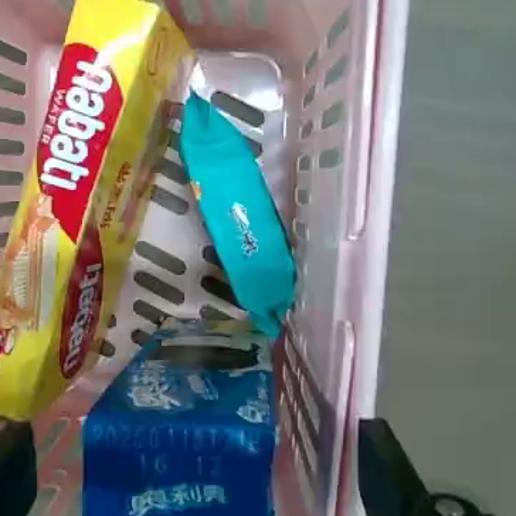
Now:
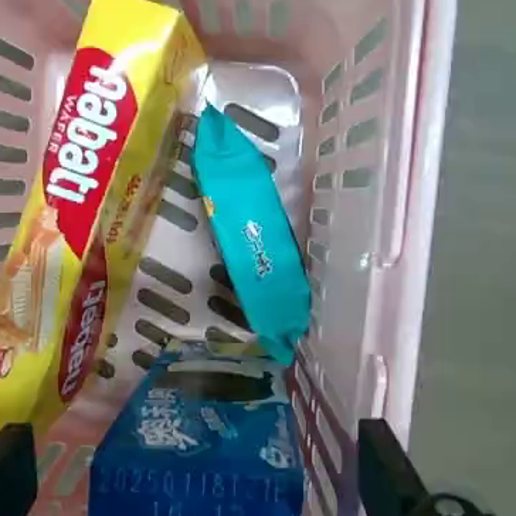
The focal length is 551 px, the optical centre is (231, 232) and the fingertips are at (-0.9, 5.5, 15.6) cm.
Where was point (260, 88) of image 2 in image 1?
[244, 75]
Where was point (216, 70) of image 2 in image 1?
[201, 59]
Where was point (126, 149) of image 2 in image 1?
[114, 138]
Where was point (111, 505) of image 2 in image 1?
[103, 458]
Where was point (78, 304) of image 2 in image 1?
[75, 285]
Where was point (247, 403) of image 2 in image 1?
[231, 370]
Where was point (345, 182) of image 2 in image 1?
[320, 163]
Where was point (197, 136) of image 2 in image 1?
[184, 124]
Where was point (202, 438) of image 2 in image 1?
[186, 400]
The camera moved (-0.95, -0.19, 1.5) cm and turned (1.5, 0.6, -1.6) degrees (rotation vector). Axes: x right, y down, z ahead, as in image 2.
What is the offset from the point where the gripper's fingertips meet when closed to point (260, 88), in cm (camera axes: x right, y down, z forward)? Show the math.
Same point in image 1: (244, 75)
Lens distortion: small
Corrected for the turn = (244, 75) rotated by (-1.5, -0.6, 1.6) degrees = (242, 91)
Disparity in x = 242 - 260 = -18 px
Pixels from centre = 242 - 231 = 11 px
Depth = (focal length * move right - pixels from centre * move ahead) / disparity = (551 * (-0.95) - 11 * 1.5) / (-18) = (-523.45 - 16.5) / (-18) = -539.95 / (-18) = 30.0 cm
Right of the camera = (x - centre x) * depth / focal length = (260 - 231) * 30.0 / 551 = 1.6 cm
Down from the camera = (y - centre y) * depth / focal length = (88 - 232) * 30.0 / 551 = -7.8 cm
From the fingertips = (right, down, depth) - fingertips = (1.6, -7.8, 30.0) - (-0.9, 5.5, 15.6) = (2.5, -13.3, 14.4) cm
Is that point where the fingertips would close? no
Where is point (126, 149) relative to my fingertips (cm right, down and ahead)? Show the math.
Same point in image 1: (114, 138)
Lens distortion: small
Corrected for the turn = (114, 138) rotated by (-1.5, -0.6, 1.6) degrees = (111, 149)
Disparity in x = 111 - 126 = -15 px
Pixels from centre = 111 - 231 = -120 px
Depth = (focal length * move right - pixels from centre * move ahead) / disparity = (551 * (-0.95) - (-120) * 1.5) / (-15) = (-523.45 - (-180)) / (-15) = -343.45 / (-15) = 22.9 cm
Right of the camera = (x - centre x) * depth / focal length = (126 - 231) * 22.9 / 551 = -4.4 cm
Down from the camera = (y - centre y) * depth / focal length = (149 - 232) * 22.9 / 551 = -3.4 cm
From the fingertips = (right, down, depth) - fingertips = (-4.4, -3.4, 22.9) - (-0.9, 5.5, 15.6) = (-3.5, -8.9, 7.3) cm
Is that point where the fingertips would close? no
